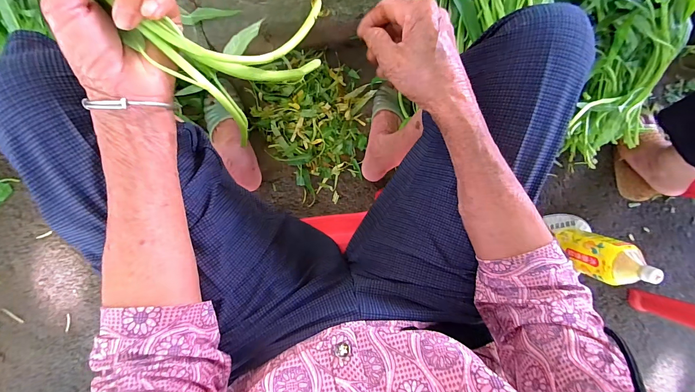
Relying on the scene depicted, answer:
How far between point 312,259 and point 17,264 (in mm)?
753

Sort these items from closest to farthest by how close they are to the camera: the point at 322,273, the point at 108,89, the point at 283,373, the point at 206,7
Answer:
the point at 108,89 < the point at 283,373 < the point at 322,273 < the point at 206,7

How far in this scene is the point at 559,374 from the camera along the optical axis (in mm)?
236

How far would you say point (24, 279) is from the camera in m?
0.691

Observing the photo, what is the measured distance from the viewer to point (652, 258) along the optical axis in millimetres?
888

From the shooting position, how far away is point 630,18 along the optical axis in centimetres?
56.3

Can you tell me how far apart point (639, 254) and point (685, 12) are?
0.462 meters

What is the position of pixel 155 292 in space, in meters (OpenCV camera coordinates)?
(-0.153, 0.077, 0.247)

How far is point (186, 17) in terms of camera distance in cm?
52.6

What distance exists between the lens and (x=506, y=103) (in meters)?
0.302

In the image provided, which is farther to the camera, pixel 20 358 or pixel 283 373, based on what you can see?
pixel 20 358

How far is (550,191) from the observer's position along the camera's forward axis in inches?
31.66

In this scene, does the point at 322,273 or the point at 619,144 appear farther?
the point at 619,144

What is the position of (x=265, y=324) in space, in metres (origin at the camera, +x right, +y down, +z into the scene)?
(-0.087, 0.136, 0.328)

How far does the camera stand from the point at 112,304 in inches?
9.53

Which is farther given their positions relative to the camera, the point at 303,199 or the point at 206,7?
the point at 303,199

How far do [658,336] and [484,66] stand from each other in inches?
43.56

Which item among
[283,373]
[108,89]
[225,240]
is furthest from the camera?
[225,240]

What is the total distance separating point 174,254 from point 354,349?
0.169 m

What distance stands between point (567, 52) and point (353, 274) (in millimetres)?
316

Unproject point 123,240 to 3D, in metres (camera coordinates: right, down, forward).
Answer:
(-0.174, 0.035, 0.240)

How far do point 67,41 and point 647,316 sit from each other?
52.39 inches

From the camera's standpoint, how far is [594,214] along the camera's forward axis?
32.07 inches
